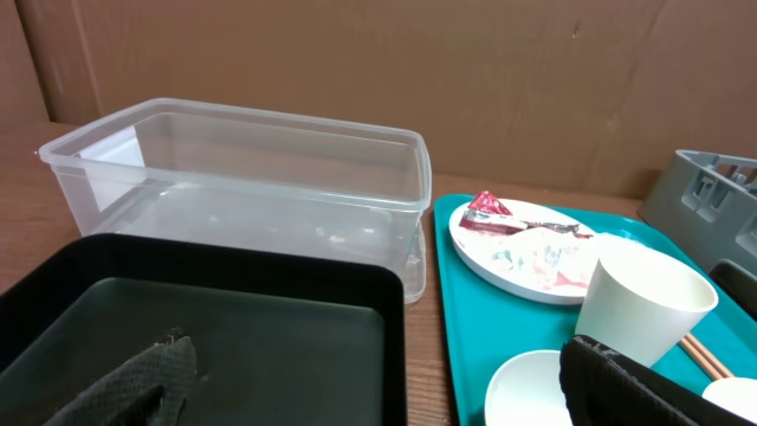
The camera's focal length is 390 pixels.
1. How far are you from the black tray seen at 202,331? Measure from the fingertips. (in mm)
246
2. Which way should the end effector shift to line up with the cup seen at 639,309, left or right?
right
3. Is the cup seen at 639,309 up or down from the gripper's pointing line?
down
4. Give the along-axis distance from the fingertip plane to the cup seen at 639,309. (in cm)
13.7
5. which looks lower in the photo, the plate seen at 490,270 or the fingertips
the fingertips
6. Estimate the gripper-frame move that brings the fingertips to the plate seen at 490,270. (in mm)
108 to the right, then 141 down, then 240 forward
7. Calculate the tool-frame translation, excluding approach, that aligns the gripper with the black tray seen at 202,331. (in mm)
135 to the left, then 138 down
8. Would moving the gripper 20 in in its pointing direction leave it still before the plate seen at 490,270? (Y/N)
N
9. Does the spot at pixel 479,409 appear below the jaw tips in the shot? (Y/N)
Y
